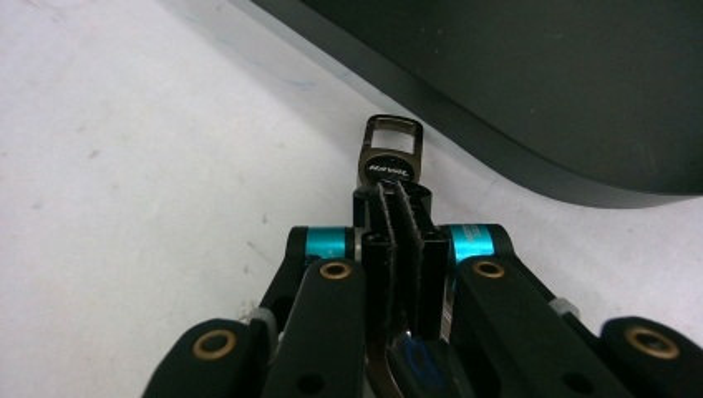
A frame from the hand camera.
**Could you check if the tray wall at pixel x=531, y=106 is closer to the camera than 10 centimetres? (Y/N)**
N.

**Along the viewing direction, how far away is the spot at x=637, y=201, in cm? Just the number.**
12.1

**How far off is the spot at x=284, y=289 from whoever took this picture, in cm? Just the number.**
7.6

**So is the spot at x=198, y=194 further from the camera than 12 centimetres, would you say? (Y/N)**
Y.

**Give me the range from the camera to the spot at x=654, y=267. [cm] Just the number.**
13.1

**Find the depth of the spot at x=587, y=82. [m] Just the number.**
0.145

